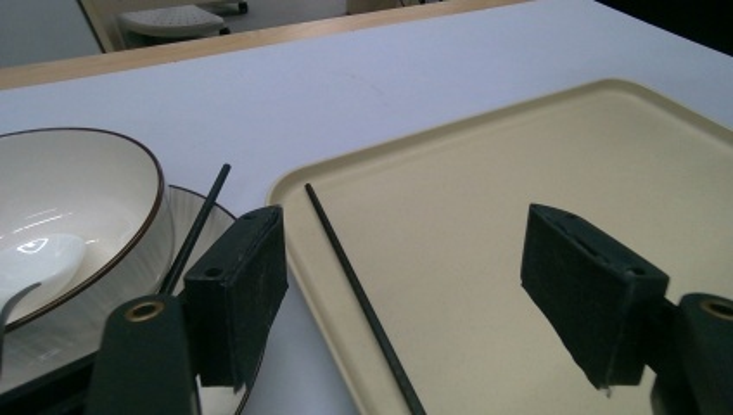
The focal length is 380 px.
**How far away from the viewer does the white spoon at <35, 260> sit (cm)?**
17.7 cm

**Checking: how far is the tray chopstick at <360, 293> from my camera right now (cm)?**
20.1 cm

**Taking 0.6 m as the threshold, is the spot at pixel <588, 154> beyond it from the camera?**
no

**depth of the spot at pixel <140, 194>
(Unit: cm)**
18.3 cm

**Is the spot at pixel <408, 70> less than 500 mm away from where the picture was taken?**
yes

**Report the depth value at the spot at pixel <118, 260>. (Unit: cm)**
12.8 cm

